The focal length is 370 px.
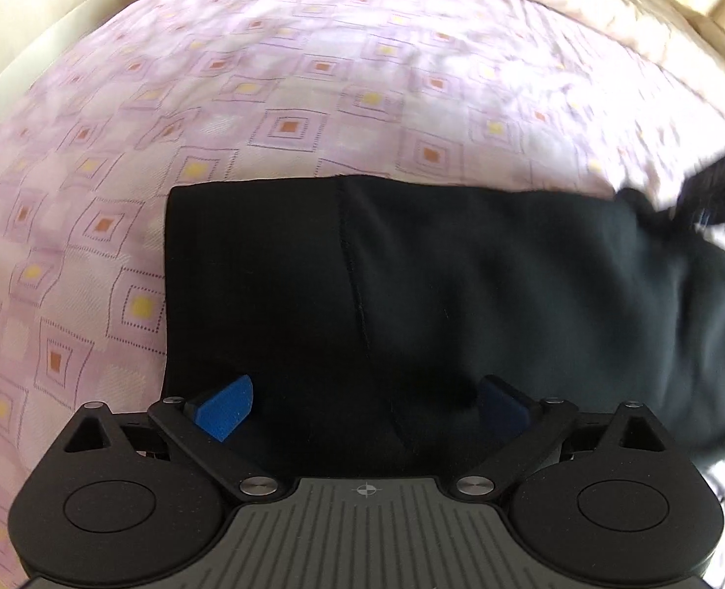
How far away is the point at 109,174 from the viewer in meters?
0.19

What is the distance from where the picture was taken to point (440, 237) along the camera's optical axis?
17.7cm

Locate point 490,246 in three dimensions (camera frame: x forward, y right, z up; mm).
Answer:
(178, 65, 25)

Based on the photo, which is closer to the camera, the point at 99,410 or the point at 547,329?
the point at 99,410

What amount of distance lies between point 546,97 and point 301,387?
12.93 inches

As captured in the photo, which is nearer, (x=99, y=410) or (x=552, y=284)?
(x=99, y=410)

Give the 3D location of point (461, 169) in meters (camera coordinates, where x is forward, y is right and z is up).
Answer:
(0.223, 0.064, 0.082)

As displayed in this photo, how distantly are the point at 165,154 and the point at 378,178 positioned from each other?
0.14 m

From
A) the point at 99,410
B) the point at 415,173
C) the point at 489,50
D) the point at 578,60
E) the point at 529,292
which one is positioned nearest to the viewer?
the point at 99,410

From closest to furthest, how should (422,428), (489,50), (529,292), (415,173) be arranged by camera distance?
(422,428) < (529,292) < (415,173) < (489,50)

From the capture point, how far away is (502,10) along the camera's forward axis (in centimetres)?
37.9

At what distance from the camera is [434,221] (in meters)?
0.18

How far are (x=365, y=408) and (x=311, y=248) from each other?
2.98 inches

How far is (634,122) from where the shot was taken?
30.0 cm

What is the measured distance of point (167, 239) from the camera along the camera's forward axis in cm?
16.1

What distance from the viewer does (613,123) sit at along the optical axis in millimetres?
285

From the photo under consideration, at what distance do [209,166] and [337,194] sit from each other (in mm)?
89

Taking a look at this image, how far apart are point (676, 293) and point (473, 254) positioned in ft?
0.54

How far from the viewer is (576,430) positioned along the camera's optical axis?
7.9 centimetres

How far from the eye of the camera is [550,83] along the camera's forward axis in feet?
0.96

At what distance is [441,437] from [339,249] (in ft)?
0.32

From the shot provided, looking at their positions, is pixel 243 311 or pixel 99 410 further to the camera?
pixel 243 311

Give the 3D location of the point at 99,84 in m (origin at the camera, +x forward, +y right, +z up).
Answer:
(0.236, -0.252, 0.200)
